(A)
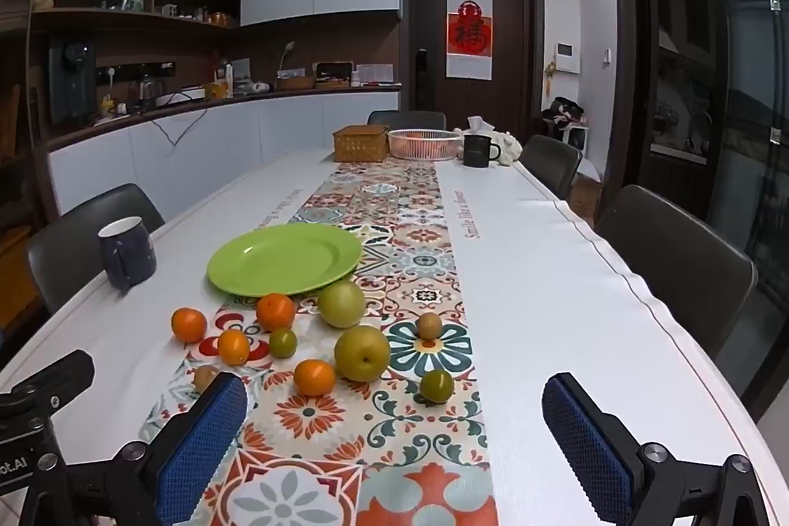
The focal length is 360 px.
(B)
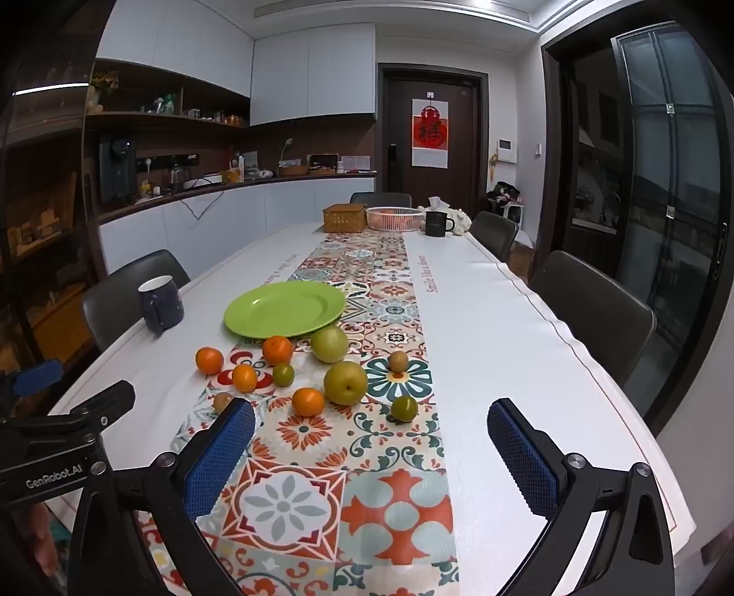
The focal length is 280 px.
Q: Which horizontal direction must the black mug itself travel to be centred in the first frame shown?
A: Right
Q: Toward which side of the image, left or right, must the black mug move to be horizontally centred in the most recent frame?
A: Right
